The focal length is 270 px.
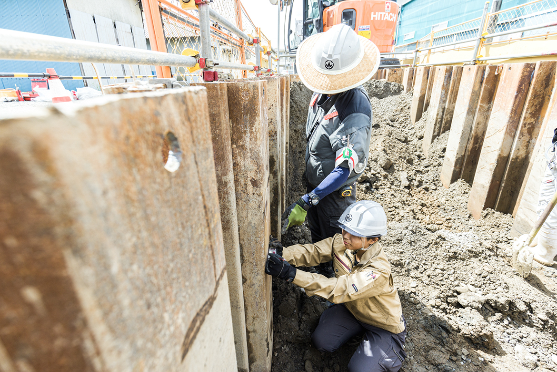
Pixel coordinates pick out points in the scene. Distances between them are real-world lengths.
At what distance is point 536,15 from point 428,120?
4.28 m

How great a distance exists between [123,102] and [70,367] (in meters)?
0.34

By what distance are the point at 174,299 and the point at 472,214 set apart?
4697mm

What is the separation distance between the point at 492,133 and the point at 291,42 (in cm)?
781

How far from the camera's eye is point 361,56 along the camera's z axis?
96.2 inches

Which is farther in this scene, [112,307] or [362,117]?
[362,117]

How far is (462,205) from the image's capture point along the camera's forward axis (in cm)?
425

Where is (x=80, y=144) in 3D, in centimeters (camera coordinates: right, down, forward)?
(-22, -5, 30)

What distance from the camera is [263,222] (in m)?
1.46

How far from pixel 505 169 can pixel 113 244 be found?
4661 millimetres

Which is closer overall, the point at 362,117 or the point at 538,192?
the point at 362,117

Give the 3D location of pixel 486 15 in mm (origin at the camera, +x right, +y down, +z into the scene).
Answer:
(4185, -3420, 5441)

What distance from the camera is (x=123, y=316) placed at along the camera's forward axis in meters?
0.38

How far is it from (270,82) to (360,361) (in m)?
2.37

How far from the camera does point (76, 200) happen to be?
30 centimetres

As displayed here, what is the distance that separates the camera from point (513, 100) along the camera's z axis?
11.4ft

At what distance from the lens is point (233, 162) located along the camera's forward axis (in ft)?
4.07

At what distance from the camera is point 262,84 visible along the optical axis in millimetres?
1313

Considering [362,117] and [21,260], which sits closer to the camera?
[21,260]

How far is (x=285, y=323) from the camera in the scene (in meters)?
2.49

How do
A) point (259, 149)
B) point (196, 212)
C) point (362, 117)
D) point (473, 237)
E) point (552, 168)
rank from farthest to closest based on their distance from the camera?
point (473, 237) → point (552, 168) → point (362, 117) → point (259, 149) → point (196, 212)

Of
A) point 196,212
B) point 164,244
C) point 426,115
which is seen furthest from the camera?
point 426,115

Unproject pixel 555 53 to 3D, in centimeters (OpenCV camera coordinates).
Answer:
(440, -210, 429)
